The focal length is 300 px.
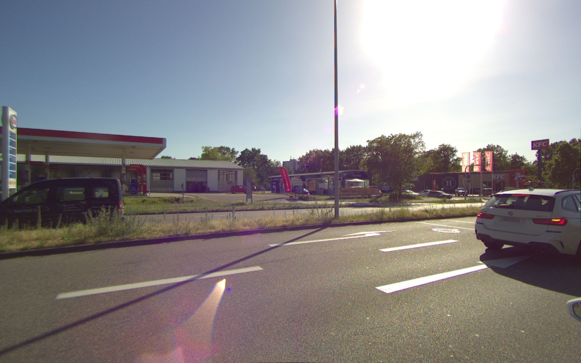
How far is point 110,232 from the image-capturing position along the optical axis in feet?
23.7

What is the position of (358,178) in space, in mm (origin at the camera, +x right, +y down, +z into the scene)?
(10753, -904, 48537)

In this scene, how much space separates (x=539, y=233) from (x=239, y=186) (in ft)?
166

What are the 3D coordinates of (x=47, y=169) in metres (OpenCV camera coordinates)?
(-29.86, -1.61, 36.30)

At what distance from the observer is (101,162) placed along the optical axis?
158 ft

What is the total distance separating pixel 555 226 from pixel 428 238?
302cm

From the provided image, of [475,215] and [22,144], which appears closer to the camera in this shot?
[475,215]

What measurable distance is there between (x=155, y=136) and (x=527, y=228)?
32126mm

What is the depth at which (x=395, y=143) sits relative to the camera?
123 ft

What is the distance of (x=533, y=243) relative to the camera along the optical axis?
565 centimetres

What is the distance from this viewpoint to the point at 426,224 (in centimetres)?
1108

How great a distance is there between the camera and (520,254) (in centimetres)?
623

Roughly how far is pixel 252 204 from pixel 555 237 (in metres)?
19.4

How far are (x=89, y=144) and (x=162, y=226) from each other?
29.3 meters

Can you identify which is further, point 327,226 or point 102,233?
point 327,226

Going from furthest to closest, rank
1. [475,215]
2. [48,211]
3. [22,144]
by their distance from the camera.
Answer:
[22,144] → [48,211] → [475,215]

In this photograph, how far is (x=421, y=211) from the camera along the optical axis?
13.6m

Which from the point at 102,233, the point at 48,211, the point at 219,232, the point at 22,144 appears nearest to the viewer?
the point at 102,233

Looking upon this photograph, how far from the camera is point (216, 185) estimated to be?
190ft

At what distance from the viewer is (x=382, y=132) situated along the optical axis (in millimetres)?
39407

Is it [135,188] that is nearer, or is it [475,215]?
[475,215]

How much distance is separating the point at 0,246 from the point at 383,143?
116ft

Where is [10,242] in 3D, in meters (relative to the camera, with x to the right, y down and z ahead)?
(-5.92, 1.19, 6.26)
